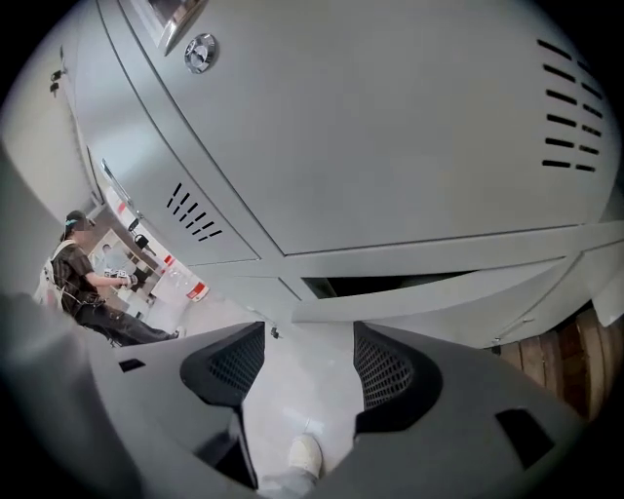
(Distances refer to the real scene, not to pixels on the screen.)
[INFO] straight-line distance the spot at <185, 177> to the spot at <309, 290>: 0.16 meters
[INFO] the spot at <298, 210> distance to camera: 0.08 meters
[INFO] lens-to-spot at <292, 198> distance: 0.08 meters
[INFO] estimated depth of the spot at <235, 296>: 0.30 meters
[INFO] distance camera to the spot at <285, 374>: 0.45 meters
